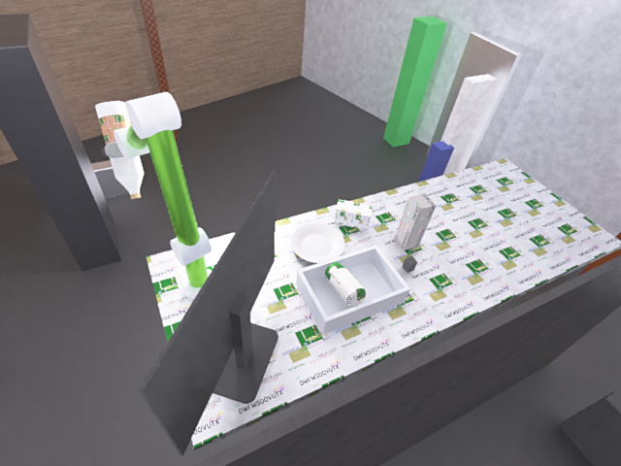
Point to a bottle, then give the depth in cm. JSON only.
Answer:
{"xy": [121, 166], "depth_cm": 120.4}

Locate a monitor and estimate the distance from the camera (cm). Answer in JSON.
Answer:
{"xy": [218, 331], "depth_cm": 78.1}

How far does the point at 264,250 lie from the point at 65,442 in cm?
135.7

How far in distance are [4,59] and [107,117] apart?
57.5 centimetres

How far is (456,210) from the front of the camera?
1563 millimetres

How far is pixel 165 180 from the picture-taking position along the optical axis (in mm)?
877

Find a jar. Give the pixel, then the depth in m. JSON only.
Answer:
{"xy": [345, 283], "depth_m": 1.127}

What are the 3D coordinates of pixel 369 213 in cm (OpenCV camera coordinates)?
(22.1, -7.5, 139.4)

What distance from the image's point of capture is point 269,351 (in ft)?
3.419

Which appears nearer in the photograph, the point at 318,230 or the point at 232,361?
the point at 232,361

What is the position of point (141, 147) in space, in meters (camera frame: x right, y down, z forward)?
(-0.447, -0.227, 0.976)

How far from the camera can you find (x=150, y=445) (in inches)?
61.95

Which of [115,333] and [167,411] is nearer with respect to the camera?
[167,411]

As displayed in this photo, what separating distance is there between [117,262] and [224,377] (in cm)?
156.6

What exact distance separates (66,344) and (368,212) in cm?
163.6

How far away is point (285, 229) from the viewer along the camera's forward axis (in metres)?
1.398

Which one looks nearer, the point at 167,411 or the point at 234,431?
the point at 167,411

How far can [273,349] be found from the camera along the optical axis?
3.442 feet

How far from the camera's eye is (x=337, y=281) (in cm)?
115.2

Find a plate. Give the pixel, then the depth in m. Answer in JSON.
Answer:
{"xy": [317, 242], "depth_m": 1.361}

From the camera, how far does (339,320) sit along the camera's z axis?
1.086 metres
